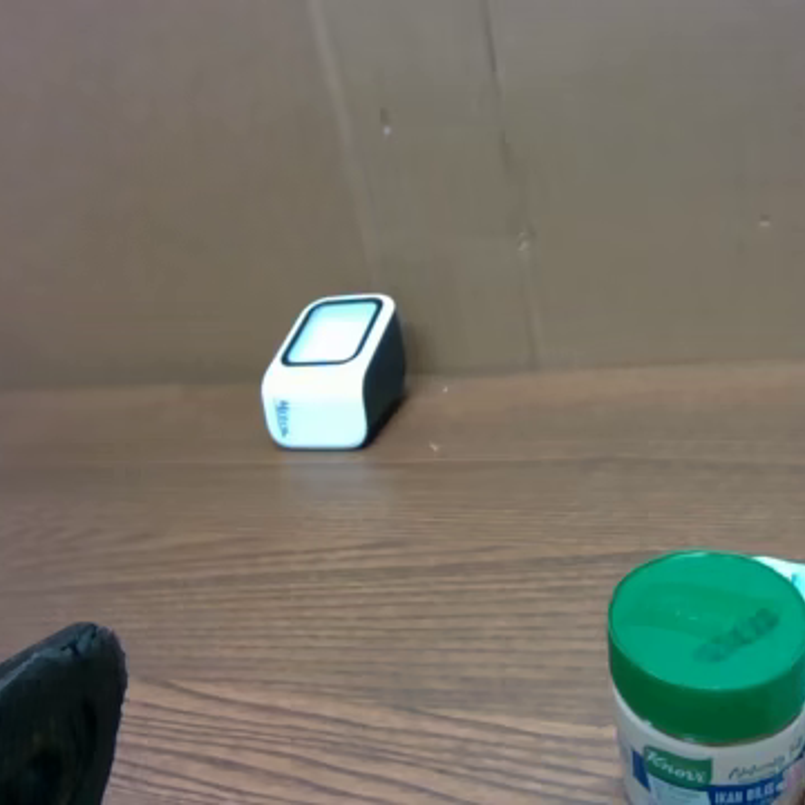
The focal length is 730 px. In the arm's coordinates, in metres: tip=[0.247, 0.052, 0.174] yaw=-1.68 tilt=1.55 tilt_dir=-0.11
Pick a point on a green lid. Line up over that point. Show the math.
Green lid: pixel (712, 633)
Spot straight below the gripper: below the image
Gap right in the image ≈ 0.053 m
Gap up in the image ≈ 0.105 m
Image right, in the arm's axes = (cos(yaw), sin(yaw)) = (cos(-1.68), sin(-1.68)) = (-0.109, -0.994)
Image up, in the arm's axes = (-sin(yaw), cos(yaw)) = (0.994, -0.109)
Move = gap right × image right + gap up × image up = 0.053 × (-0.109, -0.994) + 0.105 × (0.994, -0.109) = (0.099, -0.064) m
New position = tip + move = (0.247, 0.052) + (0.099, -0.064) = (0.346, -0.012) m
Distance to move = √(0.099² + (-0.064)²) = 0.118 m
Lined up to begin with (within 0.02 m)? 0.118 ≥ 0.02, so no
